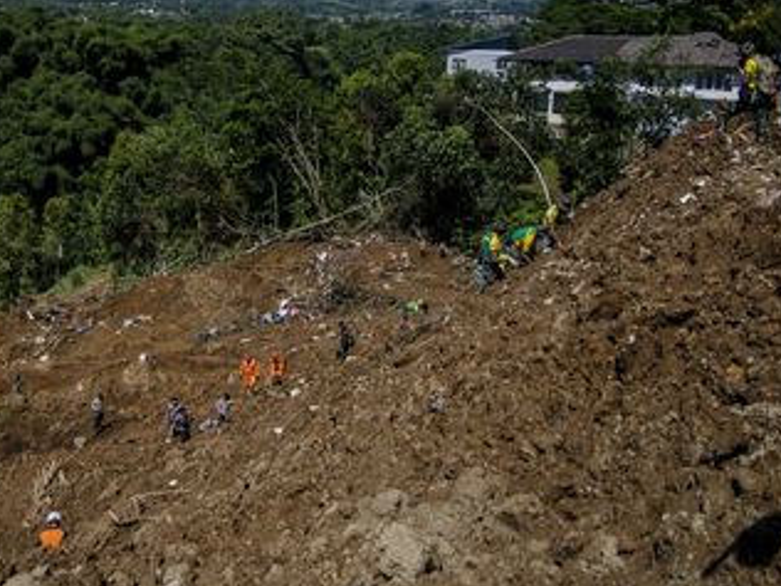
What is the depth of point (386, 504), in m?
6.04
